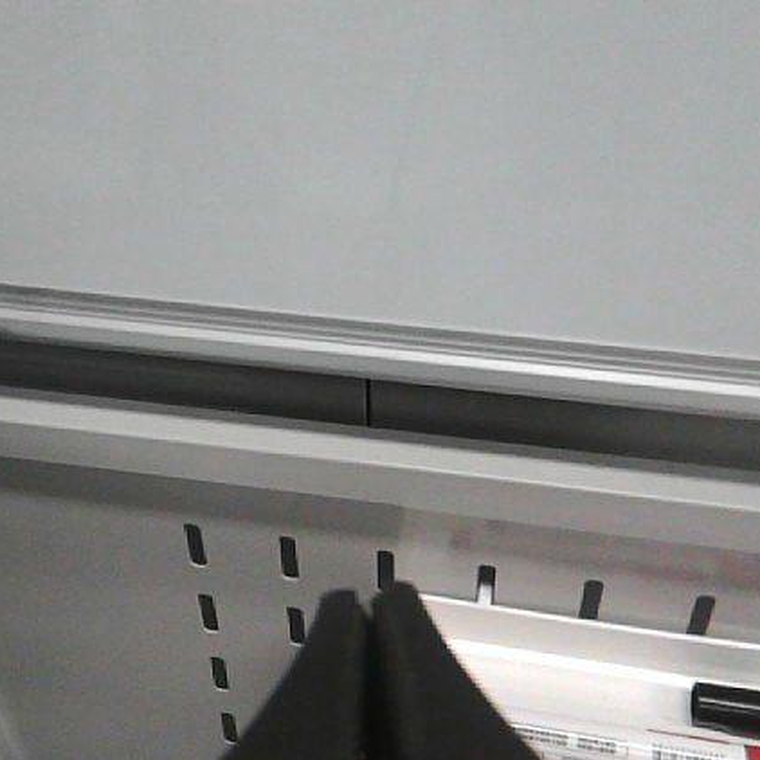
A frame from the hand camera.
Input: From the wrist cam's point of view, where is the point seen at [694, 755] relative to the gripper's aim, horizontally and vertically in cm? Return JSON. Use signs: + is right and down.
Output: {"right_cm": 11.3, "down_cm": 15.0}
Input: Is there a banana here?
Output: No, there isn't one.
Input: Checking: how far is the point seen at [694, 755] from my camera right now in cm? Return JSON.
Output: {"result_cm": 31.1}
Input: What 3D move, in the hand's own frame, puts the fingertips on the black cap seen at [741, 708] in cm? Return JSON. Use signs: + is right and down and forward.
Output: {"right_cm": 13.5, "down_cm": 14.4, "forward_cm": 16.5}
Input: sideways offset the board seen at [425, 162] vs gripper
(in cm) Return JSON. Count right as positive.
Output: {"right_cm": 1.5}
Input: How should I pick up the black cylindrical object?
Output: Grip it gently across its narrow width, keeping clear of the ledge around it.
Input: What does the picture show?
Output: A dark two-fingered gripper points toward a grey slotted panel beneath a plain light-grey surface, with a white tray-like ledge and a black-ended object at the lower right.
